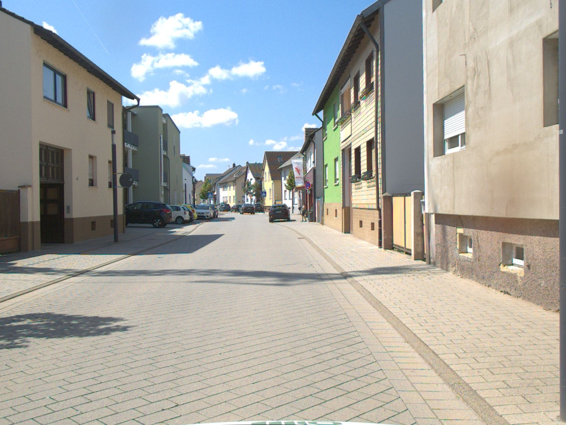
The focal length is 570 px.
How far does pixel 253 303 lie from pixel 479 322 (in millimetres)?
3227

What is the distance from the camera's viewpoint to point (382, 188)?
18339 millimetres

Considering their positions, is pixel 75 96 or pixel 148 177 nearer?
pixel 75 96

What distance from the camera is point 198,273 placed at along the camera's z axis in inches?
480

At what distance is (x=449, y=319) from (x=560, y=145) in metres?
2.44

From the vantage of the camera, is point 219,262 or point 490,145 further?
point 219,262

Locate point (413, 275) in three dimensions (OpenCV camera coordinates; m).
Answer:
(2.55, 1.18, 11.25)

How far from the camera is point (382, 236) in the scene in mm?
18253

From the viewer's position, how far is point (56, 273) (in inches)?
505

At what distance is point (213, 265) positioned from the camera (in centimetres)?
1377

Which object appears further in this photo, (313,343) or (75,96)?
(75,96)

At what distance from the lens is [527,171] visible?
7934 mm

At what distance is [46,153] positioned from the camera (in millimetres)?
21164

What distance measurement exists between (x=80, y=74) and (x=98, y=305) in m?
17.8

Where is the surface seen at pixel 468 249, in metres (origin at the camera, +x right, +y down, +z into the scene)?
(3.62, 0.69, 11.27)

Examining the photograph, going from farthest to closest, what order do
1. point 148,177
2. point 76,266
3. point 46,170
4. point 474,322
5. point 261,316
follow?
point 148,177 > point 46,170 > point 76,266 > point 261,316 > point 474,322

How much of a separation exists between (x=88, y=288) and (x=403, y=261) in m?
7.42

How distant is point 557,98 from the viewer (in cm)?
740

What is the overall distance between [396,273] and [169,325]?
6.14 meters

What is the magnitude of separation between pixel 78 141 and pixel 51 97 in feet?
7.56

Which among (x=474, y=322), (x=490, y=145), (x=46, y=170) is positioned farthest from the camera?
(x=46, y=170)

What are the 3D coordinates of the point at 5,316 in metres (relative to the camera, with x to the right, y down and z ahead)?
(-3.88, 1.39, 7.86)

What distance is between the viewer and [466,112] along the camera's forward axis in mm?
10280
